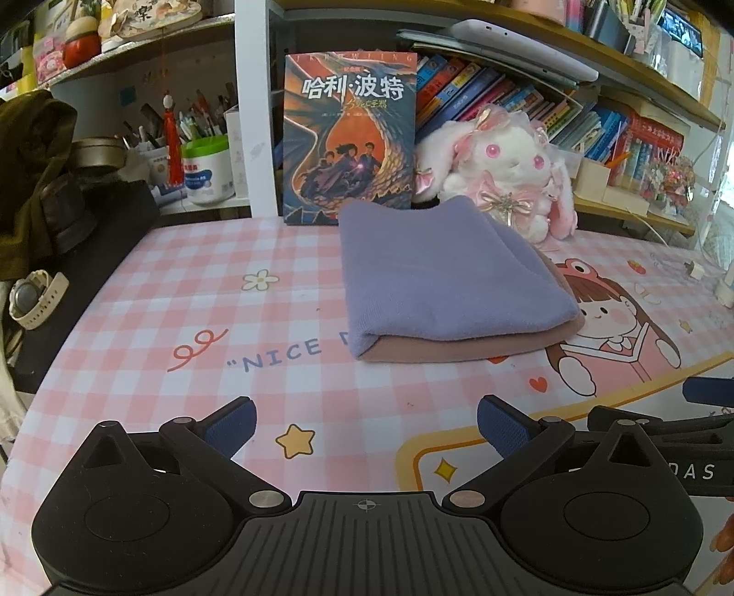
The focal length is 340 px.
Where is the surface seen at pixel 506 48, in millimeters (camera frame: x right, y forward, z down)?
(183, 324, -356)

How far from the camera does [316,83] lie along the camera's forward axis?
0.344 m

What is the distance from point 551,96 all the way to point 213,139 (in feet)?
1.871

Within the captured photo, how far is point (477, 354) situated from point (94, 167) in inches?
23.32

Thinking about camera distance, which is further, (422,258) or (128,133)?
(128,133)

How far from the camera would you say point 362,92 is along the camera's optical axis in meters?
0.345

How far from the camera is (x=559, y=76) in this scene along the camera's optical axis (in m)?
0.353

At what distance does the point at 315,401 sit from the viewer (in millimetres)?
233

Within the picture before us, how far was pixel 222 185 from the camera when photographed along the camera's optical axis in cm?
47.8

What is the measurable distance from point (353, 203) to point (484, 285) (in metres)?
0.198

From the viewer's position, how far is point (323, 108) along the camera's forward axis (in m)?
0.358

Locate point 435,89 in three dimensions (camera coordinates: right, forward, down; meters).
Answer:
(0.100, 0.426, -0.342)

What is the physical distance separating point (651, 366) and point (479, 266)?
0.718 feet

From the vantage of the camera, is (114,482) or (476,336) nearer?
(114,482)

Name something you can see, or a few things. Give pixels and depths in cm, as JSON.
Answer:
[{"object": "lilac garment", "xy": [441, 271], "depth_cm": 26.4}]

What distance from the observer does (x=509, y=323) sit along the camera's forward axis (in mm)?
234

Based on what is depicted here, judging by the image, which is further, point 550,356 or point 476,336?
point 550,356

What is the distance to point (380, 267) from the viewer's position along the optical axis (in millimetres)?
269
